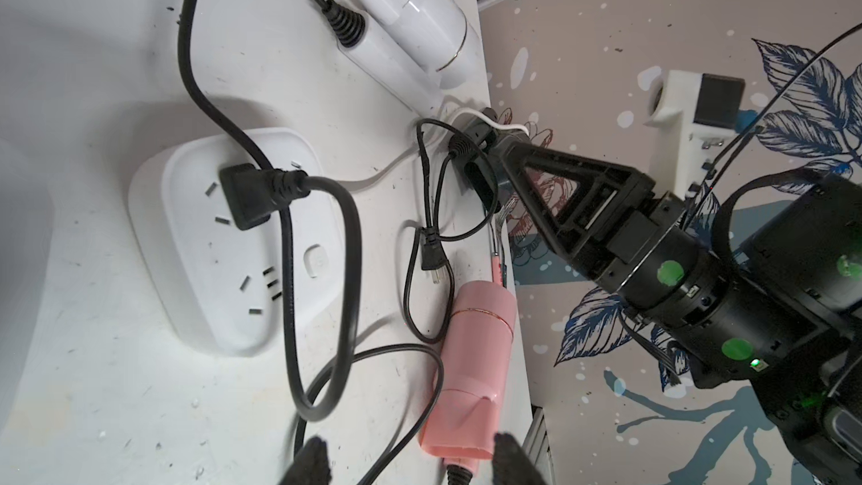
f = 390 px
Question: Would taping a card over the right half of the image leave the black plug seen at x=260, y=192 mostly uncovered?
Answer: yes

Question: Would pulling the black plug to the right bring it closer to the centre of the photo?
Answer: yes

